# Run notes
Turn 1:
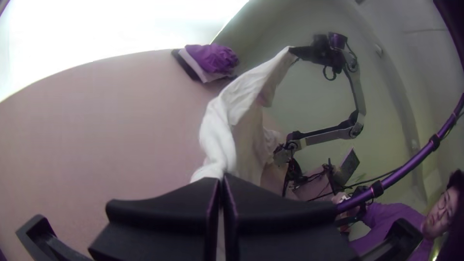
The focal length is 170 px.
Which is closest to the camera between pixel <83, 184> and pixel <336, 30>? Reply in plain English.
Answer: Pixel <83, 184> is nearer the lens.
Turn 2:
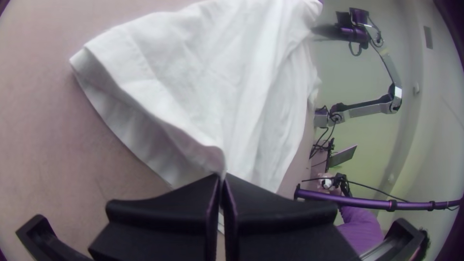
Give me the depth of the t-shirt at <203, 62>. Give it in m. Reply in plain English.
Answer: The depth is 0.131 meters.
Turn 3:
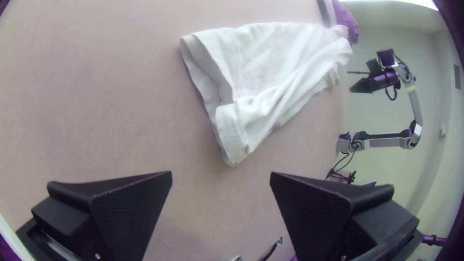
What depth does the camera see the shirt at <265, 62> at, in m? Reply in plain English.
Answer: Roughly 0.213 meters from the viewpoint.
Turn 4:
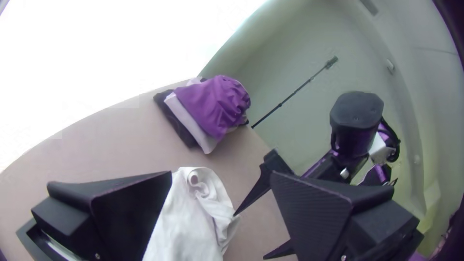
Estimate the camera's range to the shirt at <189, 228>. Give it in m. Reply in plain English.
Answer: I'd estimate 0.228 meters.
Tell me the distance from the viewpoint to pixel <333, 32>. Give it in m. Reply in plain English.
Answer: Around 1.134 meters.
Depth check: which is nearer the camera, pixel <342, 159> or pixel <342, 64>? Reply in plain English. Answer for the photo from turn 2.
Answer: Pixel <342, 159> is nearer.
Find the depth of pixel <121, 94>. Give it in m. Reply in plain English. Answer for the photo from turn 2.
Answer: That's 0.080 meters.
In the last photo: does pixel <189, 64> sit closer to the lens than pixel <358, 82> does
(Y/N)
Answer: Y.
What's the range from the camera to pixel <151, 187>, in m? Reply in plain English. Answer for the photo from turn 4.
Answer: Close to 0.078 meters.
